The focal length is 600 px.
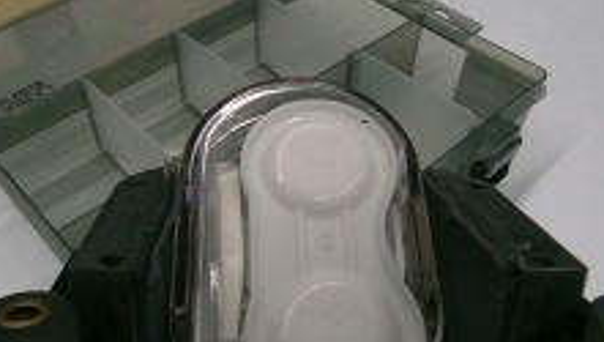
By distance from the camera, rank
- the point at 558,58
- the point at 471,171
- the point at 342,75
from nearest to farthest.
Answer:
the point at 471,171 → the point at 342,75 → the point at 558,58

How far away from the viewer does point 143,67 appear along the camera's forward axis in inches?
10.50

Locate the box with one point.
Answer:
(228, 67)

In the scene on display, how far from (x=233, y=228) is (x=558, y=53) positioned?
30.2 cm

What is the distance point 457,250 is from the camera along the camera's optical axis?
87 mm

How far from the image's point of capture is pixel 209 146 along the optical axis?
90mm

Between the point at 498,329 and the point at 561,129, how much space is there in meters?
0.241

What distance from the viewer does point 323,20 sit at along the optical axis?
0.315 metres

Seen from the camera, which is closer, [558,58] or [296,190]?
[296,190]

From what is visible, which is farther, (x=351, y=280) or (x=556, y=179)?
(x=556, y=179)

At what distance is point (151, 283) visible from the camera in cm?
7.6

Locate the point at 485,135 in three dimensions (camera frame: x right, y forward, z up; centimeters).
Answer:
(6.9, 23.3, 1.3)

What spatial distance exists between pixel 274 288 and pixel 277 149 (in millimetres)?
22

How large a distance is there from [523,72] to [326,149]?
19.1cm

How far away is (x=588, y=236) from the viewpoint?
25.0cm

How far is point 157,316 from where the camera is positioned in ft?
0.258

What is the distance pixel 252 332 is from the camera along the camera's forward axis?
0.246 feet

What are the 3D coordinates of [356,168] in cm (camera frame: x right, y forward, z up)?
(0.8, 8.9, 0.0)
